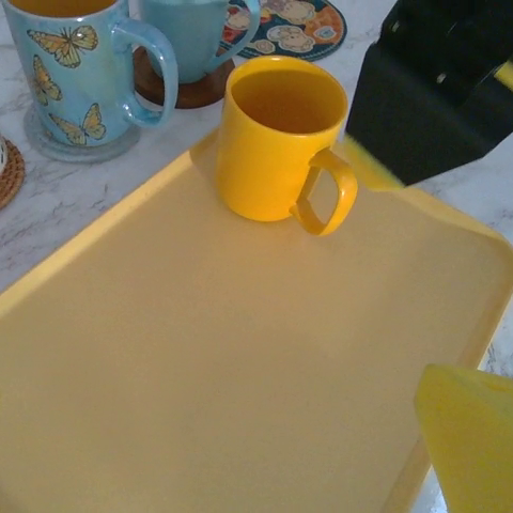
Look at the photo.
How far away from the fingertips is the yellow tray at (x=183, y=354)? Answer in a sentence. Answer: The Euclidean distance from the gripper fingertips to the yellow tray is 18.3 cm.
